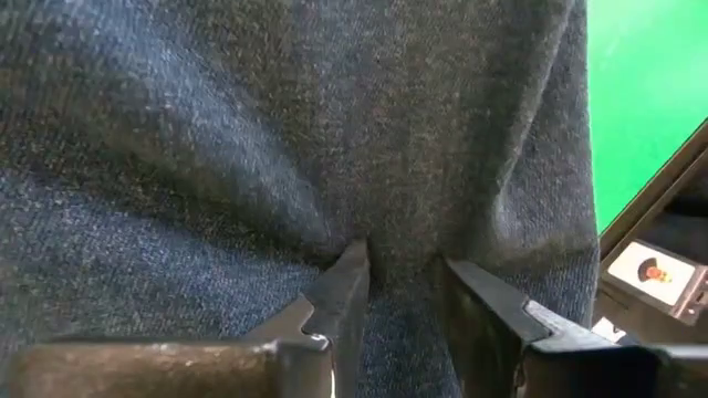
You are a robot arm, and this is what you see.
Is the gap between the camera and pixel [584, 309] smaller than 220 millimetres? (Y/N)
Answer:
Y
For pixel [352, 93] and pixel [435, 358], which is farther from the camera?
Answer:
pixel [435, 358]
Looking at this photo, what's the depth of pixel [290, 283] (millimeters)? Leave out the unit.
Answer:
104
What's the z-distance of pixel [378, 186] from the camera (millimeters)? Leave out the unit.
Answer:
103
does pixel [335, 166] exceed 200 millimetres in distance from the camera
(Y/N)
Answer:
N
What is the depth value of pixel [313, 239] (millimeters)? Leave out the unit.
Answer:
104
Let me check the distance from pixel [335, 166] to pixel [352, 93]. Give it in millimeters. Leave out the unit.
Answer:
20
